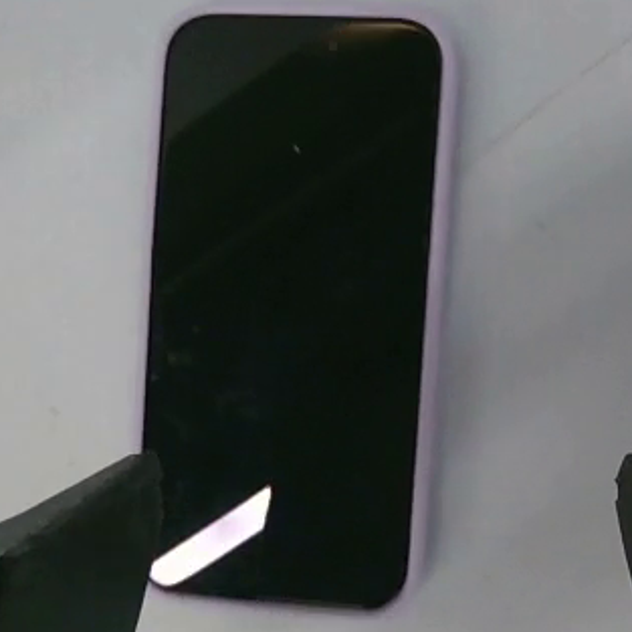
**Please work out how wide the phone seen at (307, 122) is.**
It measures about 7.6 cm.

